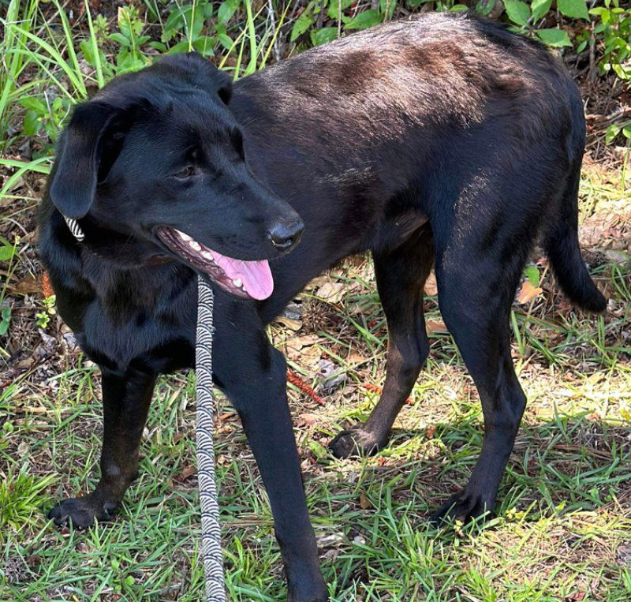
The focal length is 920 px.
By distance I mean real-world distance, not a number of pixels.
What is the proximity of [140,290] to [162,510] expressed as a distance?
2.81 ft

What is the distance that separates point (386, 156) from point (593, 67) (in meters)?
2.22

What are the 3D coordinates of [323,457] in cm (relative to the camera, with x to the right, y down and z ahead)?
(3, 52, 303)

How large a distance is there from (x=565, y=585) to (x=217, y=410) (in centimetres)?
134

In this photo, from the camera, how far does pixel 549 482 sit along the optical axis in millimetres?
2830

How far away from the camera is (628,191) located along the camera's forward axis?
153 inches

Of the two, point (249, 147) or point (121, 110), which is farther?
point (249, 147)

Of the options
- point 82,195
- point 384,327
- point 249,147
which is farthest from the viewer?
point 384,327

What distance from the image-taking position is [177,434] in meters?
3.12

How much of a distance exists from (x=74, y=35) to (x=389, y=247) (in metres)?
2.52

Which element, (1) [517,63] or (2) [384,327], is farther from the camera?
(2) [384,327]

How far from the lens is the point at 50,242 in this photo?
2294 mm

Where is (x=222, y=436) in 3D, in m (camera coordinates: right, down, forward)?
(-0.32, 0.46, 3.11)

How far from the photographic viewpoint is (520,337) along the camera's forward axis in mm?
3442

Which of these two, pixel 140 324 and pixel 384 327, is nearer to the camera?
pixel 140 324

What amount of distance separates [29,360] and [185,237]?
1514mm

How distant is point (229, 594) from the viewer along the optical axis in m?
2.48

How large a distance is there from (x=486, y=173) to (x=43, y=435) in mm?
1699

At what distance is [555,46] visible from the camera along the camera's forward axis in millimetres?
3619

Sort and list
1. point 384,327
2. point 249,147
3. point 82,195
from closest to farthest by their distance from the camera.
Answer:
point 82,195, point 249,147, point 384,327

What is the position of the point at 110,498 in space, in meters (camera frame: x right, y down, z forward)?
(-0.62, 0.59, 2.77)

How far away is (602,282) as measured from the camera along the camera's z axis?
3.60 m

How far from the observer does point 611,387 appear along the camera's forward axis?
10.6 ft
